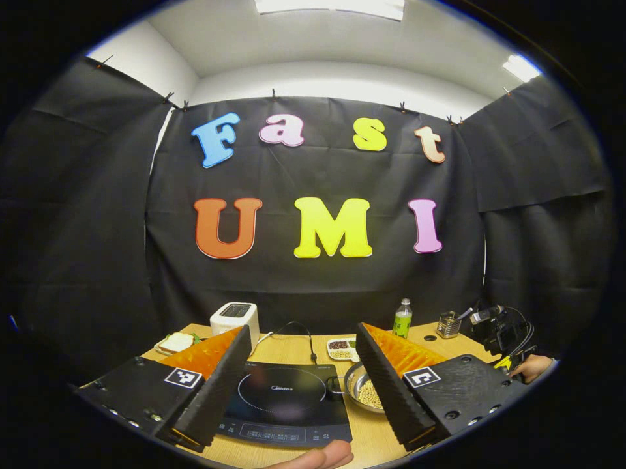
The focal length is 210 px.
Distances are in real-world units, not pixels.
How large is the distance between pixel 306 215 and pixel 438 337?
0.784 metres

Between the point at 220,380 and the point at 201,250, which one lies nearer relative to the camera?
the point at 220,380

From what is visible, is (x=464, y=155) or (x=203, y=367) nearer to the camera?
(x=203, y=367)

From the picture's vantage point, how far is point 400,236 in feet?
2.922

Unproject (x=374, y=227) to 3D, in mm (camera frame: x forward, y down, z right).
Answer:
(913, -36, 279)

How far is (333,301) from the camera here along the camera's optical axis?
33.27 inches

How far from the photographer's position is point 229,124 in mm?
899

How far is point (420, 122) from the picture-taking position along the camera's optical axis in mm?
994

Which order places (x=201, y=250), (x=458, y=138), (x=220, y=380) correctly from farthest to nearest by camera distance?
1. (x=458, y=138)
2. (x=201, y=250)
3. (x=220, y=380)

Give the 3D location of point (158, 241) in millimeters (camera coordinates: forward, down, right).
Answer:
(746, 32, -687)

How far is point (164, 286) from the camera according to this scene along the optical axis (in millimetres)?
742

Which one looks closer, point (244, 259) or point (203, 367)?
point (203, 367)

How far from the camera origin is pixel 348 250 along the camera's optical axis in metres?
0.893

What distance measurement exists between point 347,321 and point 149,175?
1226 mm

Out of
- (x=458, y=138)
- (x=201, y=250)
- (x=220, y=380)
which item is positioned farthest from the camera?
(x=458, y=138)

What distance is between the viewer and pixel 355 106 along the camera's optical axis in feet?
3.231

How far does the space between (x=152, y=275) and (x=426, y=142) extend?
1610mm

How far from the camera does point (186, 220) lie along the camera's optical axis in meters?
0.810

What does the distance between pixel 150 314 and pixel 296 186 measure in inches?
37.51

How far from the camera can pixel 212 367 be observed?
0.075 meters

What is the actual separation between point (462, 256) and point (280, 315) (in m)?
0.919

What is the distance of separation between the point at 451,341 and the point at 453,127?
141.1 centimetres

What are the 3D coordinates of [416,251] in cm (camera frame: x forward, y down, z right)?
(86.9, 8.5, 47.3)
